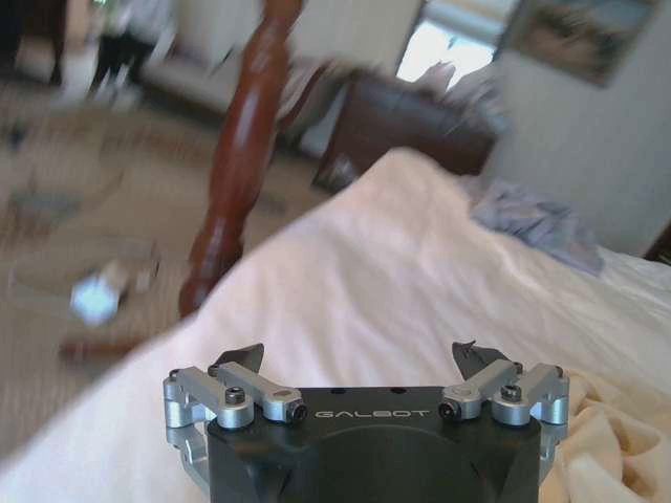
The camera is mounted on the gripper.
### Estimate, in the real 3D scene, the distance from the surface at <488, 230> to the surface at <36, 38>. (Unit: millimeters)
3385 millimeters

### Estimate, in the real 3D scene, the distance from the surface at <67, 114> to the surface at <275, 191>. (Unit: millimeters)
1333 millimeters

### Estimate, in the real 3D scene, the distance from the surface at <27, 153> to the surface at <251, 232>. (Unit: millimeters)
1073 millimeters

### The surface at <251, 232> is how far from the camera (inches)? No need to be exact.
81 inches

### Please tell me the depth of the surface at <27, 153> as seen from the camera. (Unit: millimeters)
1884 millimeters

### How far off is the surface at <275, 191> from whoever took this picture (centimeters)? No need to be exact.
270 centimeters

